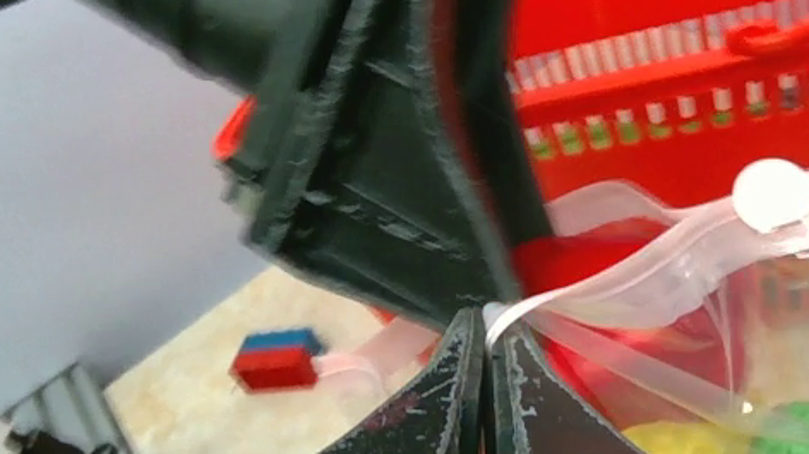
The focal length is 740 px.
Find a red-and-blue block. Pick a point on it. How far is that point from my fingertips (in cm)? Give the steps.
Where the fingertips would meet: pixel (491, 325), depth ≈ 14.9 cm
Red-and-blue block: pixel (276, 353), depth ≈ 59.7 cm
Forward = object depth − fingertip depth = 59.7 − 14.9 = 44.8 cm
Right of the fingertips ≈ -18.5 cm
Down from the fingertips ≈ 8.5 cm
Distance = √(forward² + right² + down²) = √(44.8² + (-18.5)² + 8.5²) = 49.2 cm
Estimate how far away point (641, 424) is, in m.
0.145
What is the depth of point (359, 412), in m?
0.563
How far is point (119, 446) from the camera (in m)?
0.611
